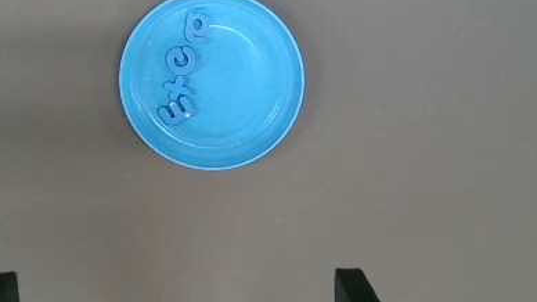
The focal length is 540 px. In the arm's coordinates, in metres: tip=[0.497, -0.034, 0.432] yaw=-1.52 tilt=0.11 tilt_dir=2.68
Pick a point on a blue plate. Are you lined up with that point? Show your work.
Blue plate: at (211, 67)
Going straight down, the gripper lands at: (220, 54)
Gap right in the picture: about -0.011 m
Gap up in the picture: about -0.014 m
Picture right, in the arm's axes = (cos(yaw), sin(yaw)) = (cos(-1.52), sin(-1.52)) = (0.051, -0.999)
Picture up, in the arm's axes = (-sin(yaw), cos(yaw)) = (0.999, 0.051)
Move = gap right * picture right + gap up * picture up = -0.011 * (0.051, -0.999) + (-0.014) * (0.999, 0.051) = (-0.015, 0.010) m
Goal = tip + move = (0.497, -0.034) + (-0.015, 0.010) = (0.482, -0.024) m
Length of the move = sqrt((-0.015)^2 + 0.010^2) = 0.018 m
Lined up (within 0.02 m)? 0.018 < 0.02, so yes
